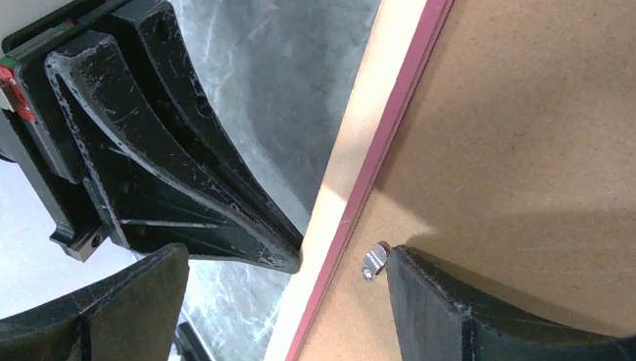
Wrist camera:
[request] Tell me if the small metal clip at pixel column 373, row 260 is beyond 10 cm from the camera.
[reply] Yes
[request] How much more remote from the camera is pixel column 281, row 261 than pixel column 123, row 314, in cm? Tell me briefly.
[reply] 9.4 cm.
[request] camera to the backing at pixel column 568, row 112 longer than camera to pixel column 112, row 232?
[reply] No
